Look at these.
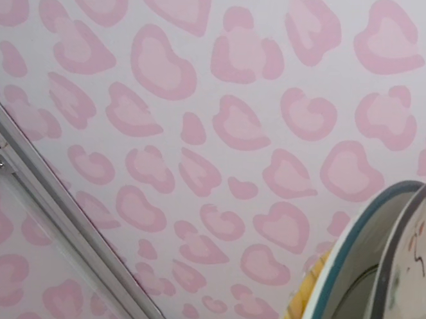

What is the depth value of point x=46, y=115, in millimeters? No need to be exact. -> roughly 608 mm
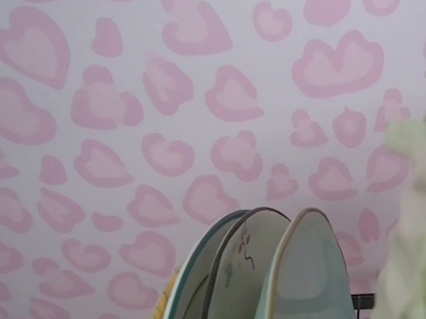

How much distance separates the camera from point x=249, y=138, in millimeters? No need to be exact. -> roughly 536 mm
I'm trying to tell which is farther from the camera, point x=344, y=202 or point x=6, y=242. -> point x=6, y=242
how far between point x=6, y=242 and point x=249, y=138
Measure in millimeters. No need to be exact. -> roughly 354 mm
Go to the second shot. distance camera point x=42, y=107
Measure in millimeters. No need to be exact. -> roughly 568 mm
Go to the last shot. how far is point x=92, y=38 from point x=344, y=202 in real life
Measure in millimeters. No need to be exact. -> roughly 328 mm
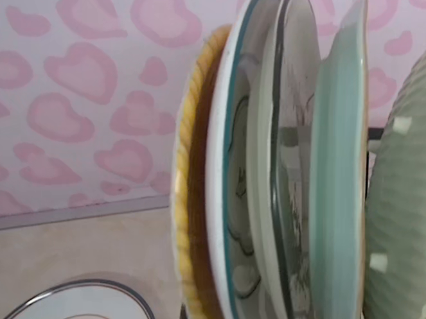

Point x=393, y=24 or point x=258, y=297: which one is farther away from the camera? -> point x=393, y=24
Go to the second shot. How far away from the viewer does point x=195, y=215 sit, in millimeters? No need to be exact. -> roughly 600 mm
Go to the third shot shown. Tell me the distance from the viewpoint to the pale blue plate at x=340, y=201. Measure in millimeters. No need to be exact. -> roughly 163 mm
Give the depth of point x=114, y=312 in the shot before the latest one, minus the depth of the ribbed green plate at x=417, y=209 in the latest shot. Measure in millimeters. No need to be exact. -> 519 mm
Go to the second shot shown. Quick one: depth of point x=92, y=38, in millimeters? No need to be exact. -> roughly 523 mm
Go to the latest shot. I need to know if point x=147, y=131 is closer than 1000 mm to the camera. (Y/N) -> Y
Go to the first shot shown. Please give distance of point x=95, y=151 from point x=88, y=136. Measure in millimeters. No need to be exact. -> roughly 19 mm
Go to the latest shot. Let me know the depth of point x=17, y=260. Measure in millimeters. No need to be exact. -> roughly 667 mm
